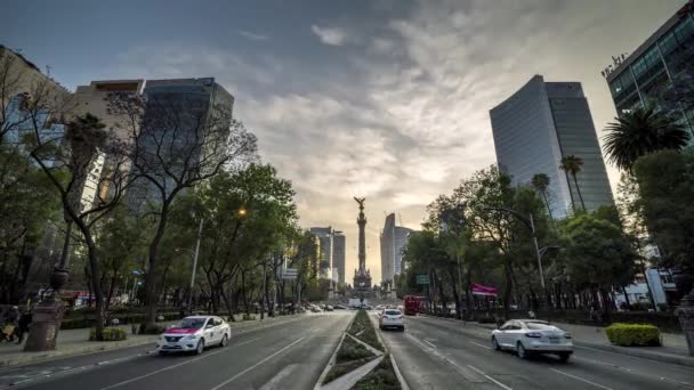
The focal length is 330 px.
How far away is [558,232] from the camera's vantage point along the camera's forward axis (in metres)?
39.9

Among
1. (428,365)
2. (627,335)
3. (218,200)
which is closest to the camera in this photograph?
(428,365)

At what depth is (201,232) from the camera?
34.8m

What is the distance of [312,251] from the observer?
2739 inches

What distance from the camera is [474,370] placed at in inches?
450

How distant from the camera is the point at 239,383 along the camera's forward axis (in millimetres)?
9359

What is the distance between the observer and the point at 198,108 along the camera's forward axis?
82.1 feet

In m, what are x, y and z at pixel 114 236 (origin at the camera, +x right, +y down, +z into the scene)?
(-24.97, 4.48, 35.59)

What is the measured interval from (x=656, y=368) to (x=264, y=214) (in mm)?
31785

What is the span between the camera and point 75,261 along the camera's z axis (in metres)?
50.5

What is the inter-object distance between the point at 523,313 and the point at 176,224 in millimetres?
42782

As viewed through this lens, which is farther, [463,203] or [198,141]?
[463,203]

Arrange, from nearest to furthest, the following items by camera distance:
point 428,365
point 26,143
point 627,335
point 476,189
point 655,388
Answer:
point 655,388 → point 428,365 → point 627,335 → point 26,143 → point 476,189

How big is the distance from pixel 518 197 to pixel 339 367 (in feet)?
112

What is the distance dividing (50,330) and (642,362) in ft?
85.1

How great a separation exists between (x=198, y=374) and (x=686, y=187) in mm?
32019

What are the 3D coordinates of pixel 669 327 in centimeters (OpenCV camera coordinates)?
(2220, 916, 2280)

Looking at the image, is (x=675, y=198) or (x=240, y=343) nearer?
(x=240, y=343)

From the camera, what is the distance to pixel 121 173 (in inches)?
894

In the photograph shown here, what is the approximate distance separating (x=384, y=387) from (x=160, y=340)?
12261 millimetres

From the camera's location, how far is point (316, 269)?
7888cm

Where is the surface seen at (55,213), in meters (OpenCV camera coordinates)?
(-26.63, 1.72, 30.23)

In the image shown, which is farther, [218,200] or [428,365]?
[218,200]
